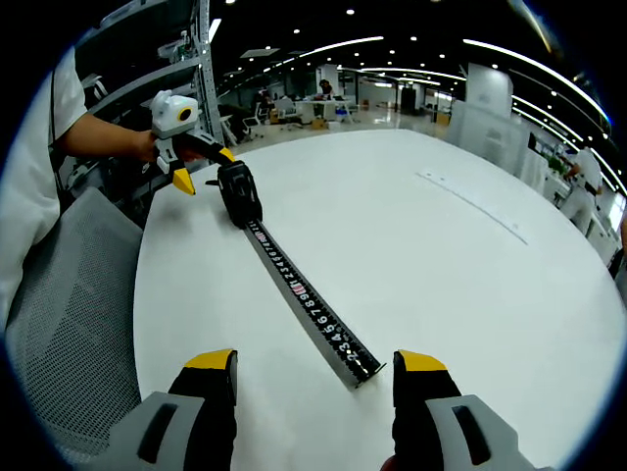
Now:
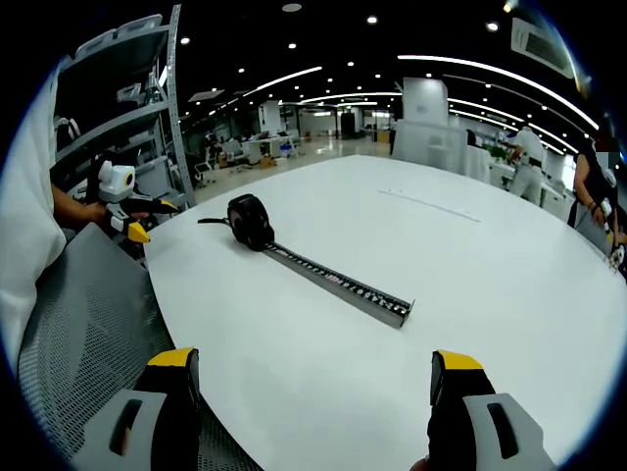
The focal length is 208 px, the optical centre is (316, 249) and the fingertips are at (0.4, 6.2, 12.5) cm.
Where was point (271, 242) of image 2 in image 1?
[256, 221]
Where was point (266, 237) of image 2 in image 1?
[252, 214]
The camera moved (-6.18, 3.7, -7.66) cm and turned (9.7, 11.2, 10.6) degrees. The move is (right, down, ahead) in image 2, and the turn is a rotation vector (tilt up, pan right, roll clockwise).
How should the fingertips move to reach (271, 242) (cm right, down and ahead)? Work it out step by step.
In image 1: (256, 221)
Lens distortion: small
Without the rotation = (256, 221) rotated by (-9.7, -11.2, -10.6) degrees = (208, 272)
Shift in x = 208 - 271 = -63 px
Pixels from centre = 208 - 316 = -108 px
Depth = (focal length * move right - pixels from centre * move ahead) / shift = (208 * (-6.18) - (-108) * (-7.66)) / (-63) = (-1285.44 - 827.28) / (-63) = -2112.72 / (-63) = 33.5 cm
Right of the camera ≈ -7.4 cm
Down from the camera ≈ -1.0 cm
Offset = (right, down, depth) - fingertips = (-7.4, -1.0, 33.5) - (0.4, 6.2, 12.5) = (-7.8, -7.2, 21.0) cm
Is that point where the fingertips would close? no
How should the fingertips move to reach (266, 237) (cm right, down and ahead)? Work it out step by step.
In image 1: (252, 214)
Lens distortion: small
Without the rotation = (252, 214) rotated by (-9.7, -11.2, -10.6) degrees = (202, 265)
Shift in x = 202 - 266 = -64 px
Pixels from centre = 202 - 316 = -114 px
Depth = (focal length * move right - pixels from centre * move ahead) / shift = (208 * (-6.18) - (-114) * (-7.66)) / (-64) = (-1285.44 - 873.24) / (-64) = -2158.68 / (-64) = 33.7 cm
Right of the camera ≈ -8.3 cm
Down from the camera ≈ -1.8 cm
Offset = (right, down, depth) - fingertips = (-8.3, -1.8, 33.7) - (0.4, 6.2, 12.5) = (-8.7, -8.0, 21.2) cm
Is that point where the fingertips would close? no
